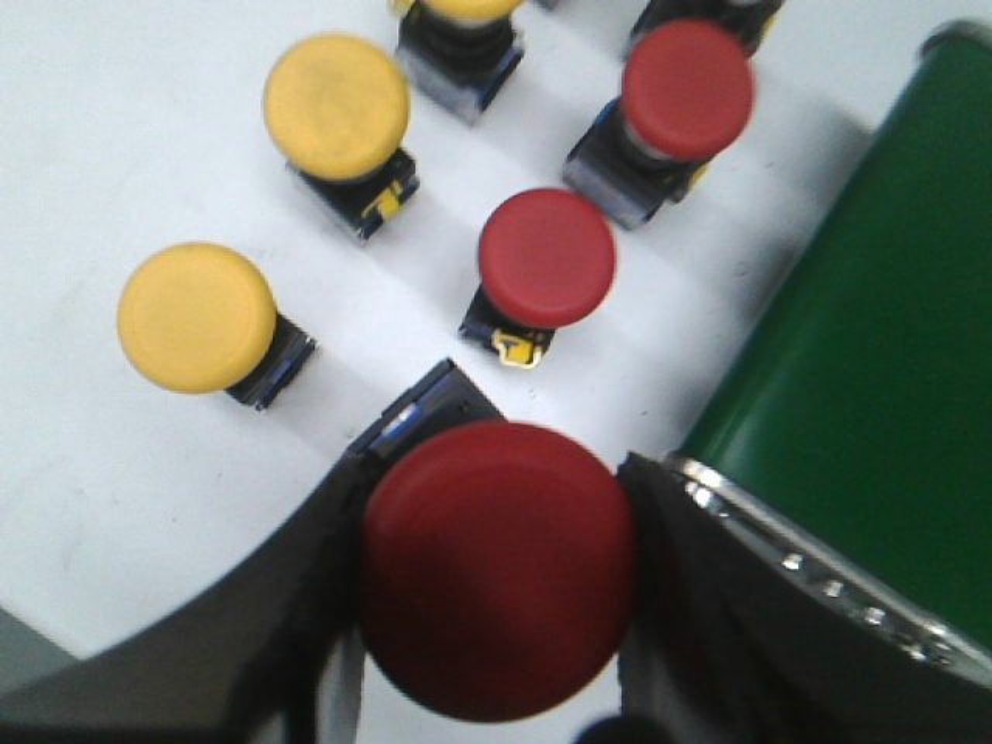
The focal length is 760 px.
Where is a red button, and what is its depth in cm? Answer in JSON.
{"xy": [498, 530], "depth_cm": 10.4}
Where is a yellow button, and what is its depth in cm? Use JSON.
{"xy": [197, 306], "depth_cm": 19.3}
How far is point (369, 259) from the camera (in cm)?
27.4
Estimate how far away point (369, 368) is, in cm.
27.0
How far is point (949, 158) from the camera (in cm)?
22.2
